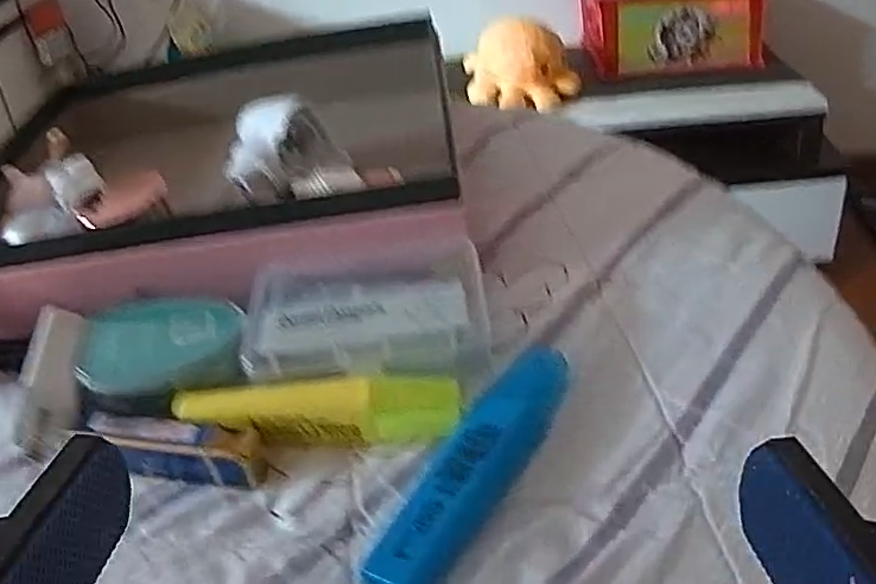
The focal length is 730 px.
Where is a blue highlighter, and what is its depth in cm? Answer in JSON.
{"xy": [468, 474], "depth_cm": 21.6}
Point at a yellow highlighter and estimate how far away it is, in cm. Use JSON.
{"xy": [323, 410], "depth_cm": 24.2}
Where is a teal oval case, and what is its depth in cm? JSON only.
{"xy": [159, 342], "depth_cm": 26.9}
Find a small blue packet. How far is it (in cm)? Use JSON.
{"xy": [189, 451], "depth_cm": 23.6}
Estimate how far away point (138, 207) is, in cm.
30.9
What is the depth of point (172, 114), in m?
0.501
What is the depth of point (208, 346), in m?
0.267
